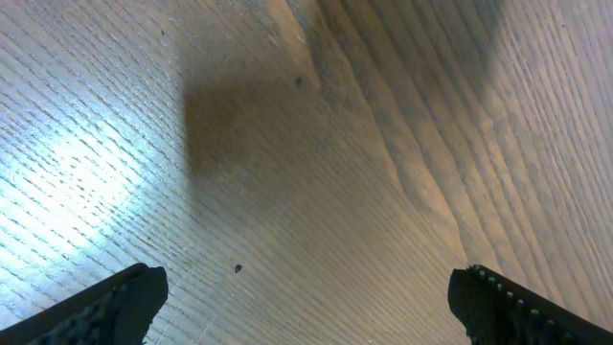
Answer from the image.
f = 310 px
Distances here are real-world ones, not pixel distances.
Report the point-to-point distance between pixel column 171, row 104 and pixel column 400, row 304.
About 7.3 in.
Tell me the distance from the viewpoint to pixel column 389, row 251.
About 7.7 in.
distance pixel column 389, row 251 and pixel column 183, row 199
About 4.9 in.
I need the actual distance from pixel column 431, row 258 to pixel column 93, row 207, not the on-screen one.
About 7.7 in.
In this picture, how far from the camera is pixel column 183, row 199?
About 5.9 in.
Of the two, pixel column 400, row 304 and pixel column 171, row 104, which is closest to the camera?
Pixel column 171, row 104.
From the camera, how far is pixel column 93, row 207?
About 5.5 in.
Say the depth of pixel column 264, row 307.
About 7.1 in.
